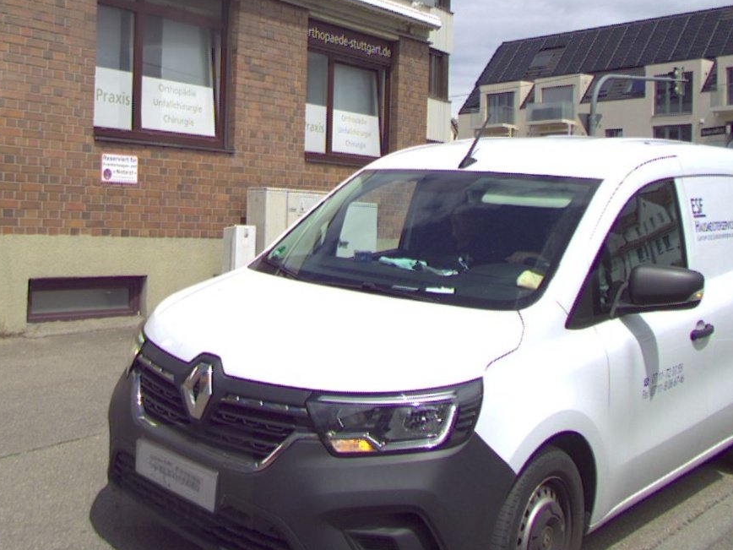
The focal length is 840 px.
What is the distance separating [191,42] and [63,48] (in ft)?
6.90

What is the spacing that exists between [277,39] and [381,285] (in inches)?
281

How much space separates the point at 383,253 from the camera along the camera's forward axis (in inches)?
161

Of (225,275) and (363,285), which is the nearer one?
(363,285)

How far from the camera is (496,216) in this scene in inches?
198

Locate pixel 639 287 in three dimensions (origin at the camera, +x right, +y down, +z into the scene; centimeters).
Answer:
(105, 4, 365)

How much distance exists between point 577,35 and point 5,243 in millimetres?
55477

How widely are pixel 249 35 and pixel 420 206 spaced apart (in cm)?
522

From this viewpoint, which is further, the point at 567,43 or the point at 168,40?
the point at 567,43

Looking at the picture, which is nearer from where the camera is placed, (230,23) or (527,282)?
(527,282)

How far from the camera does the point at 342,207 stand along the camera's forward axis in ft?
15.0

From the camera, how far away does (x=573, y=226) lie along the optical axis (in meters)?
3.67

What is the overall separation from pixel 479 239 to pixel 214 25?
6118 mm

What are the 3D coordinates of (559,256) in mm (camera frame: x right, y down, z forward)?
(740, -78, 3575)

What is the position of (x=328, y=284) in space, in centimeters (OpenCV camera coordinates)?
(-16, 4, 360)

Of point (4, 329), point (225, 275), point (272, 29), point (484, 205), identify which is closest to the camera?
point (225, 275)

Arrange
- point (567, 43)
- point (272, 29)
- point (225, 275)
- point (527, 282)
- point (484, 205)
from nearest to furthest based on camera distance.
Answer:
point (527, 282) → point (225, 275) → point (484, 205) → point (272, 29) → point (567, 43)

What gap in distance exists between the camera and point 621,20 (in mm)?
56789

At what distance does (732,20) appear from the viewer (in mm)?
51721

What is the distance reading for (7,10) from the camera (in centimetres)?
713

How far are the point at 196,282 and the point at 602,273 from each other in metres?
1.76

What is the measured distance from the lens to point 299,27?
1041 cm

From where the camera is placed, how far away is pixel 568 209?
379 cm
